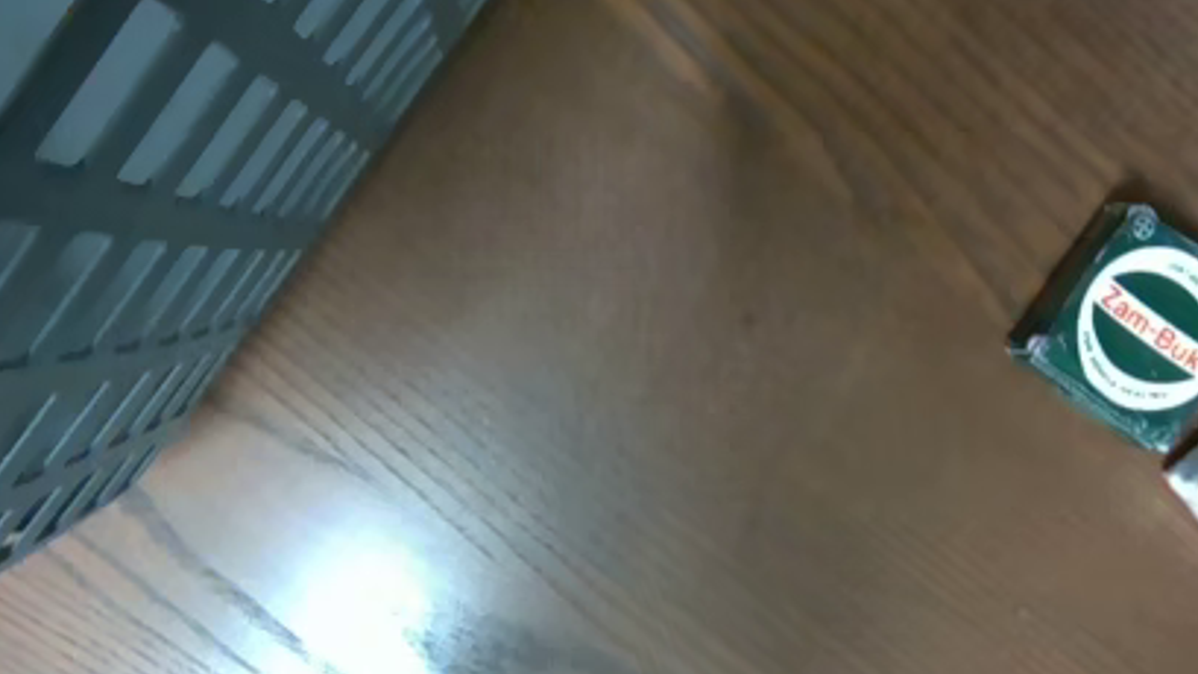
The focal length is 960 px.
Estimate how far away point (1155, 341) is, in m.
0.328
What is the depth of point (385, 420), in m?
0.344
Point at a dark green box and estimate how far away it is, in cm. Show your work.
Pixel: (1140, 320)
Edges: (1082, 405), (1196, 245)
Size in the image = √((1196 - 1082)² + (405 - 245)²) = 196 px
True size ≈ 6.6 cm
Distance = focal length × true size / size in the image = 960 × 6.6 / 196 = 32.3 cm
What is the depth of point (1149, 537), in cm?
36.3
